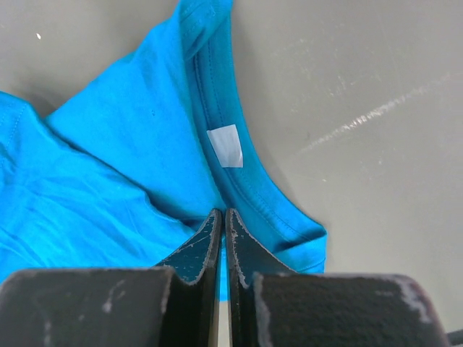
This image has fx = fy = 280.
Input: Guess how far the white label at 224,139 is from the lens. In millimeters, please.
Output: 173mm or so.
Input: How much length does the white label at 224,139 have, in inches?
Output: 1.0in or so.
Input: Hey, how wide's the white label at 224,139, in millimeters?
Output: About 16mm, judging by the image.
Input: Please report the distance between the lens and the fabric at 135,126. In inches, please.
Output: 6.6in from the camera.
